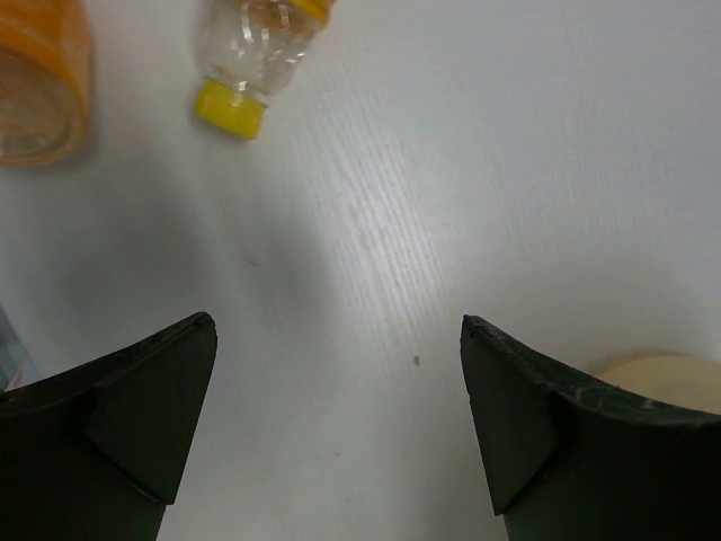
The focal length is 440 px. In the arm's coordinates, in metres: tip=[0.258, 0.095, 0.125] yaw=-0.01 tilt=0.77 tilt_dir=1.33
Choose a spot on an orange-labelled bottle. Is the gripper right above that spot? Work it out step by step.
Orange-labelled bottle: at (38, 79)
Where the gripper would land: (301, 276)
Error right in the image ~ -0.102 m
Error up in the image ~ 0.085 m
Image right, in the arm's axes = (cos(yaw), sin(yaw)) = (cos(-0.01), sin(-0.01)) = (1.000, -0.010)
Image up, in the arm's axes = (-sin(yaw), cos(yaw)) = (0.010, 1.000)
Move = error right * image right + error up * image up = -0.102 * (1.000, -0.010) + 0.085 * (0.010, 1.000) = (-0.101, 0.086) m
Goal = tip + move = (0.258, 0.095) + (-0.101, 0.086) = (0.157, 0.181) m
Distance to move = sqrt((-0.101)**2 + 0.086**2) = 0.133 m
Lined up (within 0.02 m)? 0.133 >= 0.02, so no
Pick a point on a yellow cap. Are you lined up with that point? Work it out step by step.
Yellow cap: at (231, 109)
Where the gripper would land: (301, 276)
Error right in the image ~ -0.035 m
Error up in the image ~ 0.085 m
Image right, in the arm's axes = (cos(yaw), sin(yaw)) = (cos(-0.01), sin(-0.01)) = (1.000, -0.010)
Image up, in the arm's axes = (-sin(yaw), cos(yaw)) = (0.010, 1.000)
Move = error right * image right + error up * image up = -0.035 * (1.000, -0.010) + 0.085 * (0.010, 1.000) = (-0.034, 0.085) m
Goal = tip + move = (0.258, 0.095) + (-0.034, 0.085) = (0.224, 0.180) m
Distance to move = sqrt((-0.034)**2 + 0.085**2) = 0.092 m
Lined up (within 0.02 m)? 0.092 >= 0.02, so no
